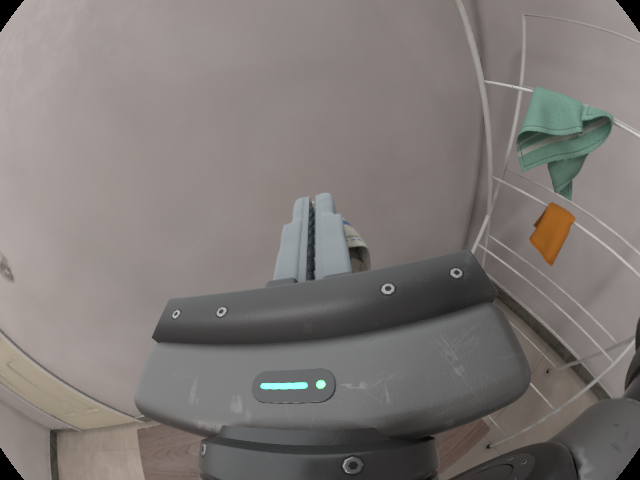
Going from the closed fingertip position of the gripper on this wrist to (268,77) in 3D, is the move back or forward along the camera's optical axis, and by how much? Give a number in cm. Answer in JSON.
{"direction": "forward", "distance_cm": 21.6}

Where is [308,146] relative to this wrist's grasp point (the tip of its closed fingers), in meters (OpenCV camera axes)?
(-0.023, -0.189, 0.336)

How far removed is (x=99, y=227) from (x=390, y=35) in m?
0.829

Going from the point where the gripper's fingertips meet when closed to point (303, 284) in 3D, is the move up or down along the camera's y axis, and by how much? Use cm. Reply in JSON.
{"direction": "down", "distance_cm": 3.4}

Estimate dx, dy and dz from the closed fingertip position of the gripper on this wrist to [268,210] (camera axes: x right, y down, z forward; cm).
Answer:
(-11.8, -4.8, 37.6)

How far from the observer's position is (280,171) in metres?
0.490

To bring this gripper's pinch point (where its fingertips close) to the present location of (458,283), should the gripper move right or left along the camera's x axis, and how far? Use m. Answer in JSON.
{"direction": "right", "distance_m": 0.040}

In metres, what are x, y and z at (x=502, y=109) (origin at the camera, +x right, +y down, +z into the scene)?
(0.710, -0.507, 0.590)

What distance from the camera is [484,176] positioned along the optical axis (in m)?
0.835

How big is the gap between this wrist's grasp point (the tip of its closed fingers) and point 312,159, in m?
0.394

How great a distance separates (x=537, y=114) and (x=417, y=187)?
20.39 inches

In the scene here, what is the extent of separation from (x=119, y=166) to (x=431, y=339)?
20.80 inches

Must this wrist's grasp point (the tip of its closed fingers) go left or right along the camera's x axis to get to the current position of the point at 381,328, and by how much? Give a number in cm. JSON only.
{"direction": "right", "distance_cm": 1.8}

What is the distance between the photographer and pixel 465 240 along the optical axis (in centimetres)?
111.8

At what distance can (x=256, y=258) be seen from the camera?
1.906ft

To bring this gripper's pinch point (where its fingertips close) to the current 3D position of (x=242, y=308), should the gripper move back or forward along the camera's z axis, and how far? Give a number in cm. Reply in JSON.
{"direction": "back", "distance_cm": 8.6}

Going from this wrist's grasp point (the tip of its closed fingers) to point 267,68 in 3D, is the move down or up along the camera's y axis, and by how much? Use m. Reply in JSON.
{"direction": "up", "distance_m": 0.316}

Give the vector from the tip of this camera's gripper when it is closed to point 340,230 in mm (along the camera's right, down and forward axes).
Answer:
(12, 17, -44)

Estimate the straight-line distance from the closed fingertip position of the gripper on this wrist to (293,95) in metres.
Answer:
0.383

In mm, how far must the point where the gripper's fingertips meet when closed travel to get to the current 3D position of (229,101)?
367
